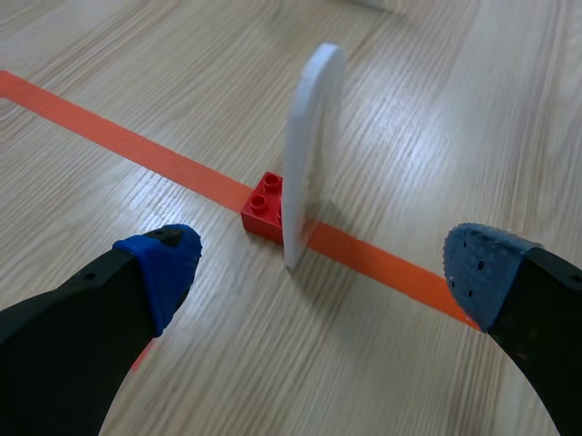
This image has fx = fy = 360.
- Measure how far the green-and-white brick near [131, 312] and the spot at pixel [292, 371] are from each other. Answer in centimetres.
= no green-and-white brick in view
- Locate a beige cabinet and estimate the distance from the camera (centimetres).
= no beige cabinet visible
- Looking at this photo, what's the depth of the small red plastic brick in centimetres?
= 19.5
